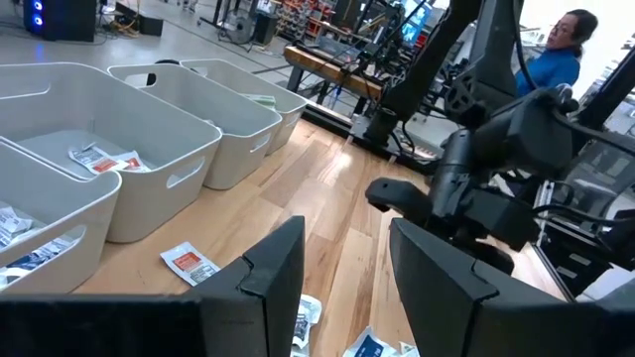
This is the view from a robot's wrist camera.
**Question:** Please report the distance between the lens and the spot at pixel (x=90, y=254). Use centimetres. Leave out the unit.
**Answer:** 22.7

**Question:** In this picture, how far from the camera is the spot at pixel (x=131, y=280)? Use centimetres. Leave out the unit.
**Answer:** 25.6

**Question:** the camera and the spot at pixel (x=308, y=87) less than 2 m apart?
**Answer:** yes

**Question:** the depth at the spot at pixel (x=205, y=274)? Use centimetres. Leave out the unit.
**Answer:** 28.9

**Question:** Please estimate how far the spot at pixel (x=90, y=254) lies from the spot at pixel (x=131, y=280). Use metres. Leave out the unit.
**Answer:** 0.042

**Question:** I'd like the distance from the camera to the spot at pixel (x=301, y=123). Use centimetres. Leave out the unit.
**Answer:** 74.1

